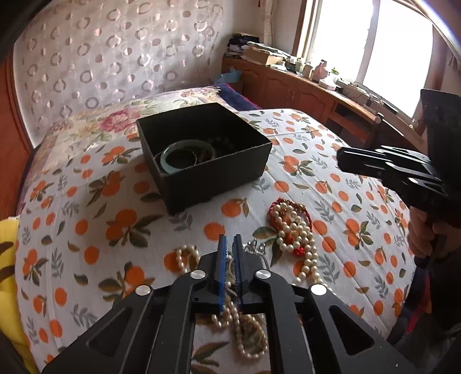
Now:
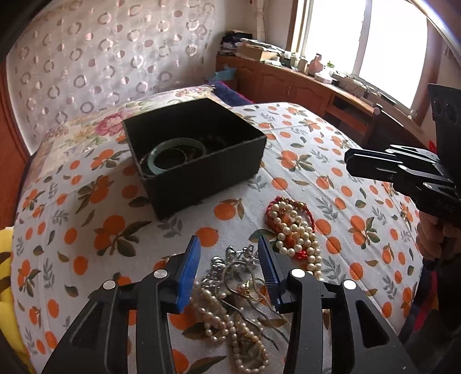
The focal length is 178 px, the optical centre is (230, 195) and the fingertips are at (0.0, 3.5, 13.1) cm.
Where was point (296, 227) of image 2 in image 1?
[295, 226]
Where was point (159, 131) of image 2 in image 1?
[170, 132]
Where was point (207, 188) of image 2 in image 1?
[216, 188]
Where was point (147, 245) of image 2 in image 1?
[159, 238]
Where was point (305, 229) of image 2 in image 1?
[303, 228]
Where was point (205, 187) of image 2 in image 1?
[214, 186]
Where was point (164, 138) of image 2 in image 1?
[175, 139]
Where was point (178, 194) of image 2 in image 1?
[190, 191]
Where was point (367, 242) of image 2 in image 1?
[361, 243]
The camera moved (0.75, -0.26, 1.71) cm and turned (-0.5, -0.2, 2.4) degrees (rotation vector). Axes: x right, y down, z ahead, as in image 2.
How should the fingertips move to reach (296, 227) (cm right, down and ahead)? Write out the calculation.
Same point in image 1: (295, 226)
Lens distortion: small
Without the rotation = (295, 226) rotated by (0.5, 0.2, -2.4) degrees = (297, 222)
Disparity in y = 222 - 227 = -5 px, too small to triangulate
Depth by eye ≈ 15.6 cm
Right of the camera ≈ 6.2 cm
Down from the camera ≈ 3.0 cm
From the fingertips = (right, down, depth) - fingertips = (6.2, 3.0, 15.6) - (0.0, 3.5, 13.1) = (6.2, -0.5, 2.5) cm
Would the fingertips close on that exact spot? no
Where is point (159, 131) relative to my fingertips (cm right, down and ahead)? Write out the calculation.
Same point in image 1: (170, 132)
Lens distortion: too large to triangulate
Depth by eye ≈ 21.4 cm
Right of the camera ≈ -9.5 cm
Down from the camera ≈ -8.6 cm
From the fingertips = (right, down, depth) - fingertips = (-9.5, -8.6, 21.4) - (0.0, 3.5, 13.1) = (-9.5, -12.1, 8.3) cm
Would the fingertips close on that exact spot? no
